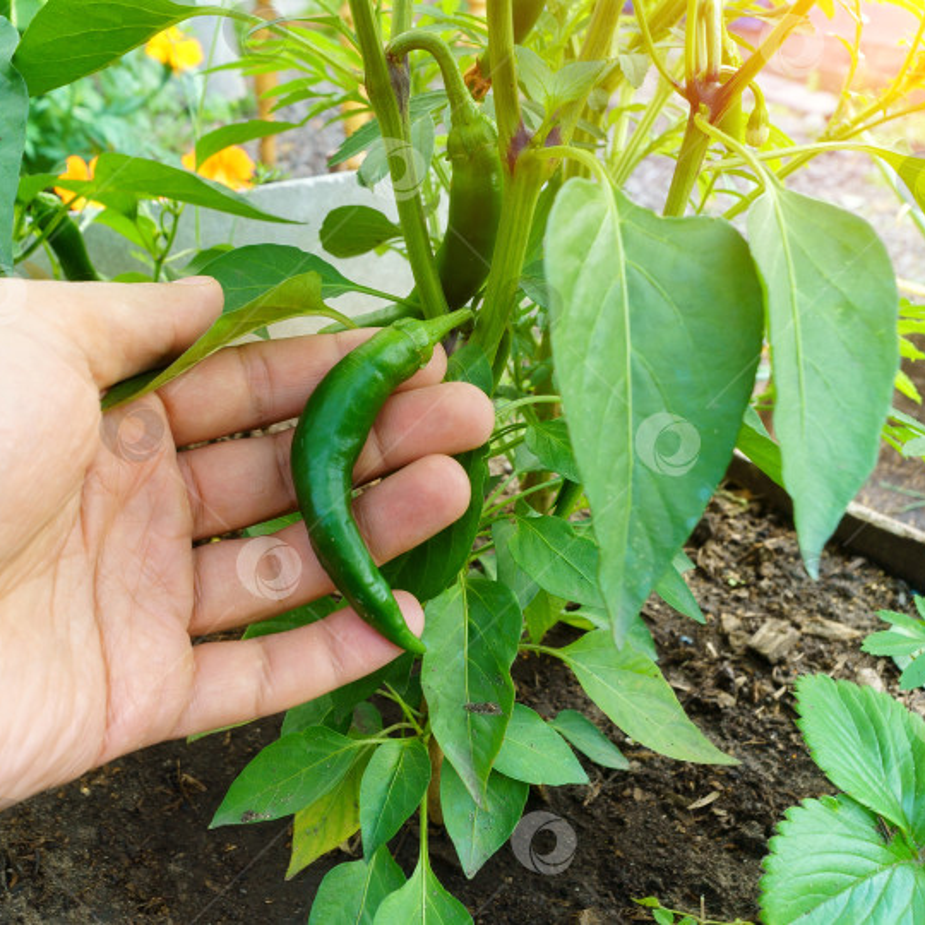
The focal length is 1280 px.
<question>Set the gripper width for the green chili pepper at (338, 456): how wide is it (cm)? A rough figure will do.</question>
<answer>2 centimetres</answer>
<question>How far does the camera sit from the green chili pepper at (338, 456) (cm)? A rough figure will do.</question>
<answer>Estimated at 38 centimetres.</answer>
